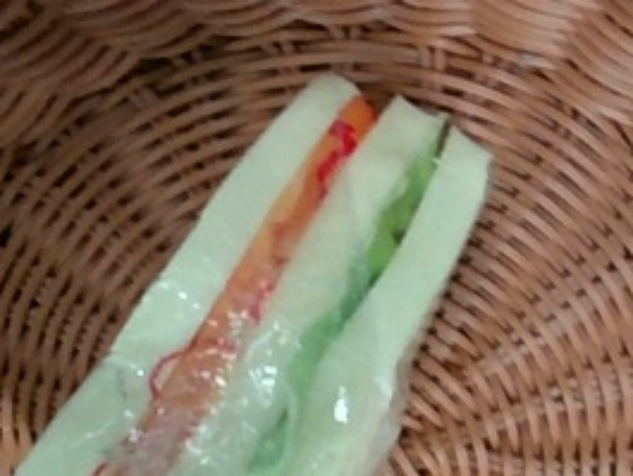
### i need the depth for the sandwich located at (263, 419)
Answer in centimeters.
17.8 centimeters

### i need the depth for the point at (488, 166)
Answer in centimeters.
22.3 centimeters

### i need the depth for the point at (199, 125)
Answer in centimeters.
22.8 centimeters

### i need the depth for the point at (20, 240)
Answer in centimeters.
23.8 centimeters

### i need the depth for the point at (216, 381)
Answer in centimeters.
17.6 centimeters

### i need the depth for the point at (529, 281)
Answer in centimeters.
23.1 centimeters

